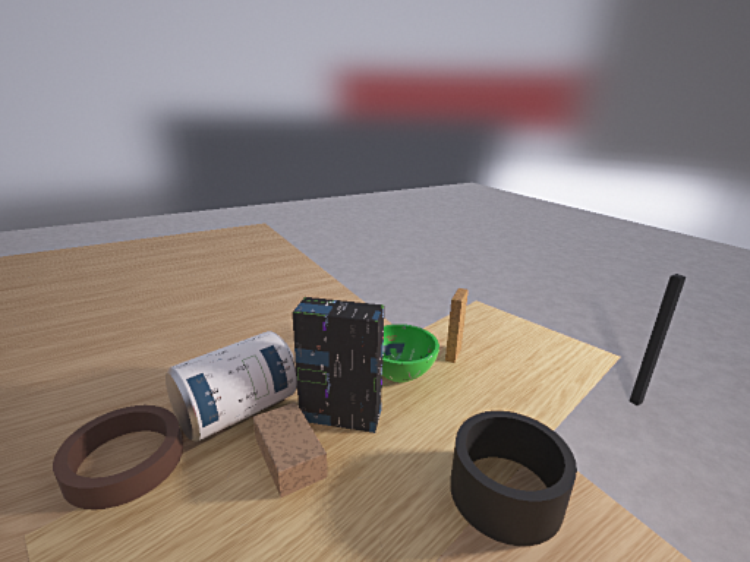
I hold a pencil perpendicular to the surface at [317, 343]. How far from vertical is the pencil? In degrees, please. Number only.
90
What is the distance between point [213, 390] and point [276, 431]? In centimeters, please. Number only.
6.8
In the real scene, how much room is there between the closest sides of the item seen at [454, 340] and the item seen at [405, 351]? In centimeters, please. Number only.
2.0
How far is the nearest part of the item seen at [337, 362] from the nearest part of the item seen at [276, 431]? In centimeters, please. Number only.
0.5
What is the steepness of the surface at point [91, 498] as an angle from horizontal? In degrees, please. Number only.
90
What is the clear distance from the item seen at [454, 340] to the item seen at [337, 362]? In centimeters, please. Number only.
12.5
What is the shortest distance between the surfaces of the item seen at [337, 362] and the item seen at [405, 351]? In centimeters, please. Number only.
3.0
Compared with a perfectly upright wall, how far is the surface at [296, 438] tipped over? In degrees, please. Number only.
90
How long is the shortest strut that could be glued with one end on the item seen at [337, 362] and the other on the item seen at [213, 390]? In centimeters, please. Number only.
0.8
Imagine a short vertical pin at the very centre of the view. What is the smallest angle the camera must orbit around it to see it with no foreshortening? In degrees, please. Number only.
24
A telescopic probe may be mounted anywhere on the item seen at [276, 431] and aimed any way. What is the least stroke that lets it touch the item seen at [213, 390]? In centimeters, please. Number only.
1.3
